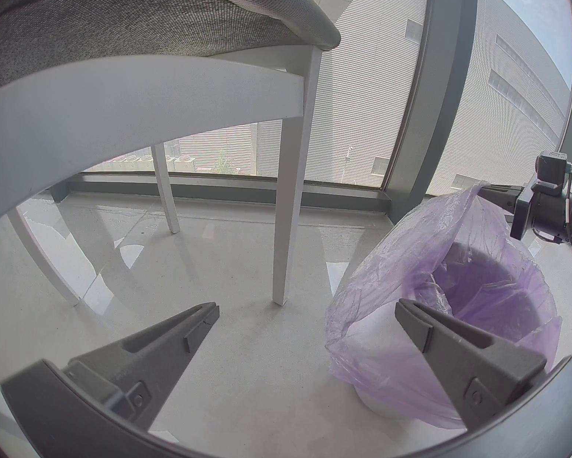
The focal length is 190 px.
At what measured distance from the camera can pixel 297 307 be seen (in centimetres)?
38.8

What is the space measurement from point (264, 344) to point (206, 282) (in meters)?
0.188

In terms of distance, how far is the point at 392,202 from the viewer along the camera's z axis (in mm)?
637

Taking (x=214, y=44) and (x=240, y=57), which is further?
(x=240, y=57)

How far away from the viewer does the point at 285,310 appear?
382 millimetres

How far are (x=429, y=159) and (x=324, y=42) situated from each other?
538mm

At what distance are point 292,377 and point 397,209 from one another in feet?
1.969

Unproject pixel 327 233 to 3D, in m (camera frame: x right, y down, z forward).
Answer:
(0.128, 0.015, 0.578)

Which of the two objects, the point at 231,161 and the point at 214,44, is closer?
the point at 214,44

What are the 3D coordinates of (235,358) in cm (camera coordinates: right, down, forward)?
(-9.0, 22.7, 30.0)

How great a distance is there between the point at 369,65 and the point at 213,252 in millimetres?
720

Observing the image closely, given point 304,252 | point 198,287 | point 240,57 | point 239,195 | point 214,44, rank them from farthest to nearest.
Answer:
point 239,195, point 304,252, point 198,287, point 240,57, point 214,44

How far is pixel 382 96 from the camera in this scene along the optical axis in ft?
1.601

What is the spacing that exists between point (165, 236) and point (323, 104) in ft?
2.051

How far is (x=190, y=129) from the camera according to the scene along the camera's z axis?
0.079m

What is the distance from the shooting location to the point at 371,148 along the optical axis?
607 millimetres

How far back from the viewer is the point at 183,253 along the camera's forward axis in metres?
0.470

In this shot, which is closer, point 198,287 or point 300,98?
point 300,98

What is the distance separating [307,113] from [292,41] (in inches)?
2.75

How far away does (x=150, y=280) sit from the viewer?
0.394m

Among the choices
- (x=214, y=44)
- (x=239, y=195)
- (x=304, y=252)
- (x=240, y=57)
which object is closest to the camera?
(x=214, y=44)

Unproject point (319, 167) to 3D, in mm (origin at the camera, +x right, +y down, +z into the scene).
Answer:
(119, -224, 662)

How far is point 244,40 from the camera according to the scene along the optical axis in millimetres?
111
